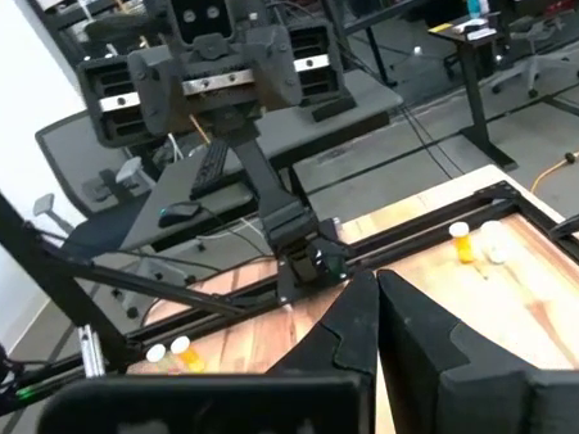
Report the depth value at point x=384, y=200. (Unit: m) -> about 2.533 m
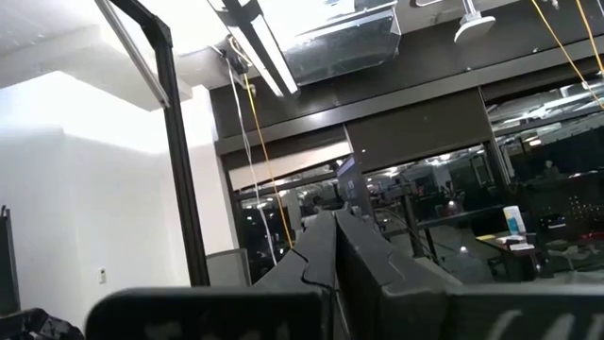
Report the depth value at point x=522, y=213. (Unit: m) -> about 2.332 m
